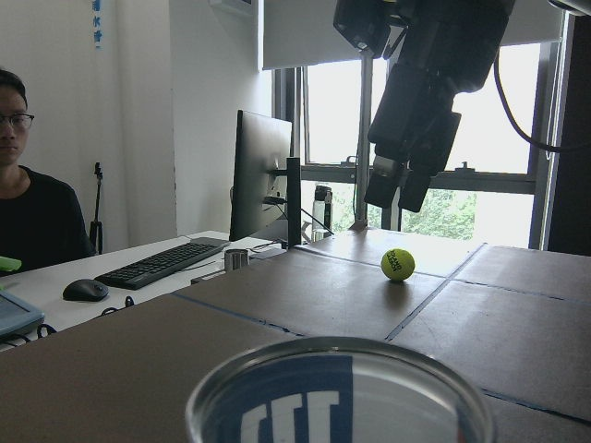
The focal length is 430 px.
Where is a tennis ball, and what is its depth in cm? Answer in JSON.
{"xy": [397, 260], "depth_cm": 86.8}
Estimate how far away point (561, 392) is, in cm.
48.4
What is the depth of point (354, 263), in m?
1.010
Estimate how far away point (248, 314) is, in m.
0.701
